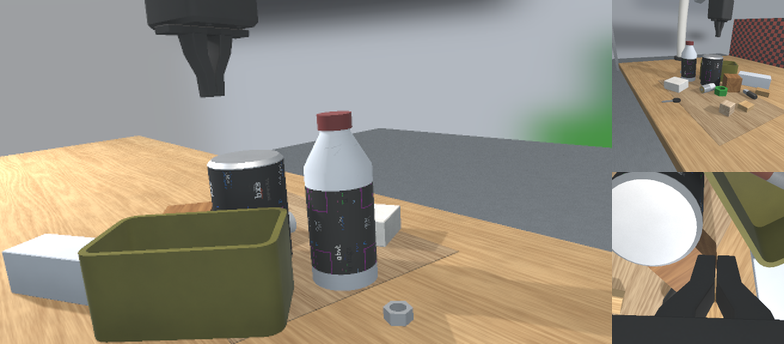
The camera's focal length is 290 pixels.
- I'm trying to figure out if the point at <671, 265> or the can at <653, 204> is closer to the camera. Which?
- The can at <653, 204>.
- I'm trying to figure out if the point at <624, 222> or the point at <616, 277> is closer to the camera. Which?
- The point at <624, 222>.
- I'm trying to figure out if the point at <641, 231> or the block at <780, 288> is closer to the camera. Which?
- The point at <641, 231>.
- depth of the point at <727, 232>
Report lengths in millimeters.
- Approx. 326 mm.
